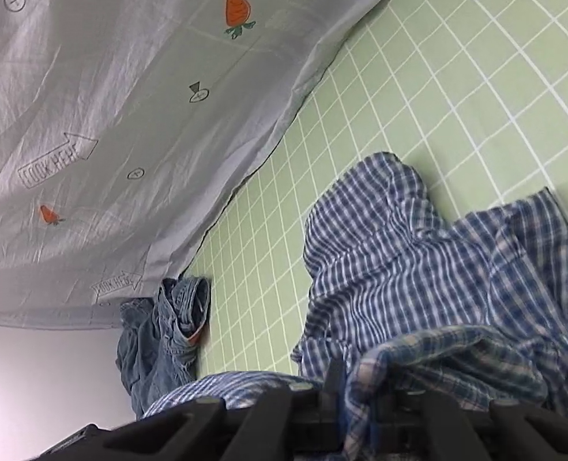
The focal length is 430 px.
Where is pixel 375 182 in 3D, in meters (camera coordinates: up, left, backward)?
(0.041, -0.076, -0.356)

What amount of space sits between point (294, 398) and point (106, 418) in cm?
103.3

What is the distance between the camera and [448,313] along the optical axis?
283 millimetres

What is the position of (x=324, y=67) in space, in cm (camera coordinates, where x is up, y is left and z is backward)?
(20.3, -4.4, -50.8)

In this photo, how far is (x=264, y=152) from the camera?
0.61m

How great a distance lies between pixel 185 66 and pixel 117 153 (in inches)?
6.99

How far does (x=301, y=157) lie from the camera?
0.53m

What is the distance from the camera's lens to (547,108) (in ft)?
0.81

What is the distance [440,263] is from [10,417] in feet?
3.46

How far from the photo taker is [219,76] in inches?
19.73

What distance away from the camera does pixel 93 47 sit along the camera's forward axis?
402 mm

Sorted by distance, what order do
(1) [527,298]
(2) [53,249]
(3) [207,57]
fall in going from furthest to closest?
1. (2) [53,249]
2. (3) [207,57]
3. (1) [527,298]

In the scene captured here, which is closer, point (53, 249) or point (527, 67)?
point (527, 67)

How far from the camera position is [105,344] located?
103.1 cm

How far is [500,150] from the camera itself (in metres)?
0.28

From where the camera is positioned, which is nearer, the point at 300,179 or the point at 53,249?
the point at 300,179

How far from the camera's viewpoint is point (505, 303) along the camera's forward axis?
0.23 m

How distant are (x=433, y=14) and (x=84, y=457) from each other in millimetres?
425

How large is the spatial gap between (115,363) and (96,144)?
2.250ft

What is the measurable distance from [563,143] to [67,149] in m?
0.55

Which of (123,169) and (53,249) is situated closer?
(123,169)

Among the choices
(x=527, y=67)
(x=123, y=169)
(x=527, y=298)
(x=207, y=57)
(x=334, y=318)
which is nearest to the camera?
(x=527, y=298)

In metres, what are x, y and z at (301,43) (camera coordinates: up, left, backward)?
(0.226, -0.014, -0.487)
